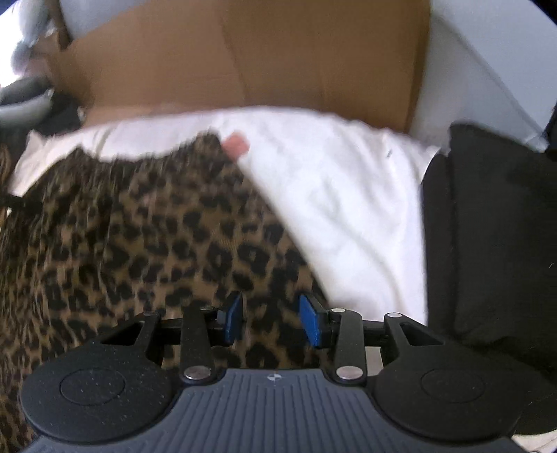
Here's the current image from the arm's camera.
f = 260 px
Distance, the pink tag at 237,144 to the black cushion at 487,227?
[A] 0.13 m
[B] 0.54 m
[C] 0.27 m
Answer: C
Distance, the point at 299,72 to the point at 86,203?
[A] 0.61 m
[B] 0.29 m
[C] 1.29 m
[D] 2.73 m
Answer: B
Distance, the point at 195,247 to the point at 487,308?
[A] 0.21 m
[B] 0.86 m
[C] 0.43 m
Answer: A
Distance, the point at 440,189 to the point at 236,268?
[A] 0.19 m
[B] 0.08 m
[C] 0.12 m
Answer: A
